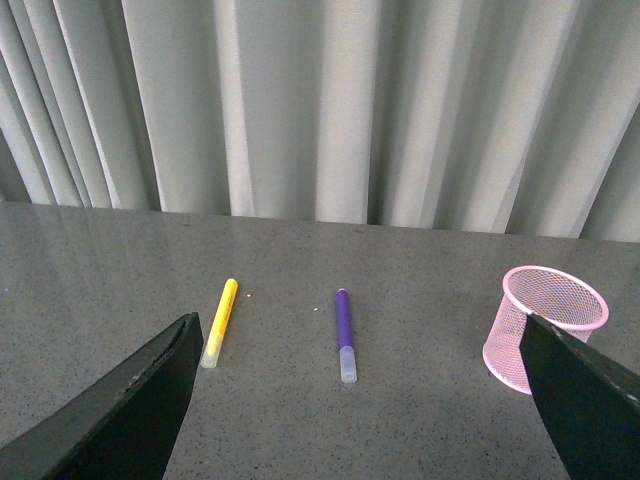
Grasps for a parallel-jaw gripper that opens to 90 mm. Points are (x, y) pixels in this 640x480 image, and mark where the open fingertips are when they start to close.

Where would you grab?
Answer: [[328, 333], [361, 333]]

